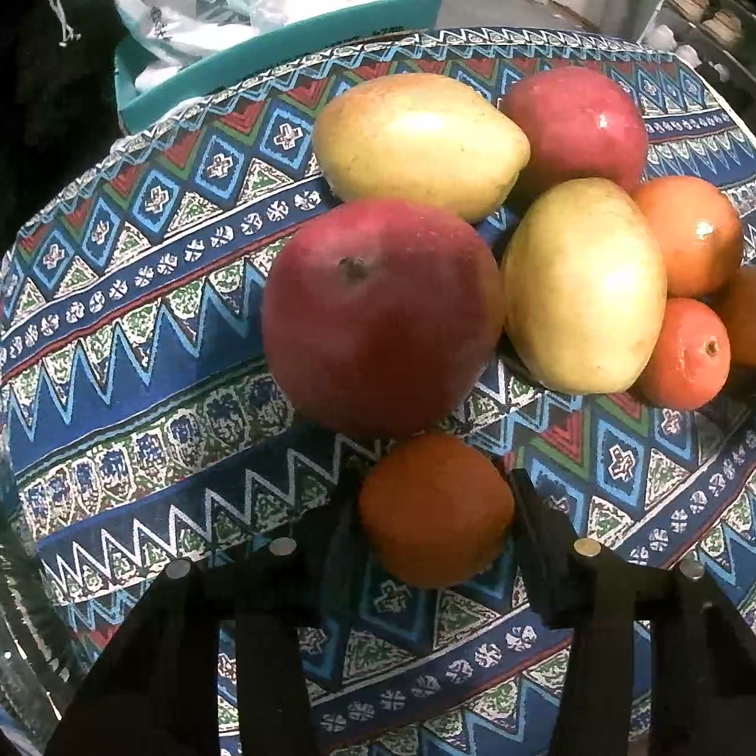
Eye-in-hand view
If the photo were read like a map with north at the top, which of the small red fruit near (685,374) or the small orange fruit near (436,508) would be further south?
Answer:
the small orange fruit
If the camera wanted to lean toward the patterned cloth near (124,417), which way would it lean, left or right?
Answer:
left
Relative to the patterned cloth near (124,417), is the camera's pointing error a rightward one?
Answer:
yes
